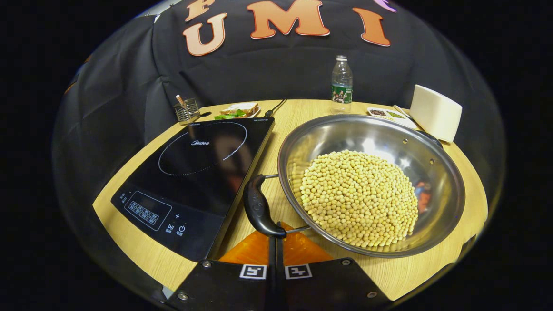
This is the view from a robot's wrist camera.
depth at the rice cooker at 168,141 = not in the image
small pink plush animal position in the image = not in view
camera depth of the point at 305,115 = 18 inches
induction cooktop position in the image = 192,173
